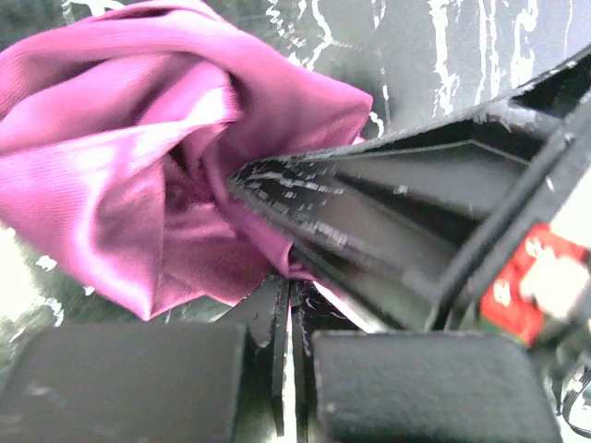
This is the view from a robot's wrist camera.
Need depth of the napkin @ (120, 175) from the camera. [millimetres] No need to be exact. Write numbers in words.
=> ninety-seven millimetres
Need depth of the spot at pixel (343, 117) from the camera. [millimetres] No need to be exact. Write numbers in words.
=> one hundred twenty-six millimetres
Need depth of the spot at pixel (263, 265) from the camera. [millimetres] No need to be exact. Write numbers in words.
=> one hundred thirty-three millimetres
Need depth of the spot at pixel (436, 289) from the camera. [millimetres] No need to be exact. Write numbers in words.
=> seventy millimetres
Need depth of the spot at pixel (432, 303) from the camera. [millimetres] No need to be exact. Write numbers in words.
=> sixty-nine millimetres
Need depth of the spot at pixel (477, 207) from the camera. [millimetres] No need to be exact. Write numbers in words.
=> eighty-four millimetres
